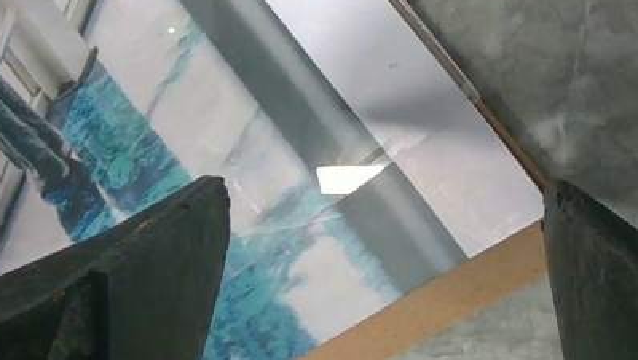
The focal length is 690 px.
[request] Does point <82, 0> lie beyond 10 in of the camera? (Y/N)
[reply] N
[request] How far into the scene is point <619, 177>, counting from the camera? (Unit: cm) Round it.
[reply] Estimated at 14 cm.
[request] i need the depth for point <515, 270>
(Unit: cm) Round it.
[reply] Looks like 16 cm.
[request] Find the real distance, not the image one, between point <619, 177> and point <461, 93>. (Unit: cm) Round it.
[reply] roughly 4 cm
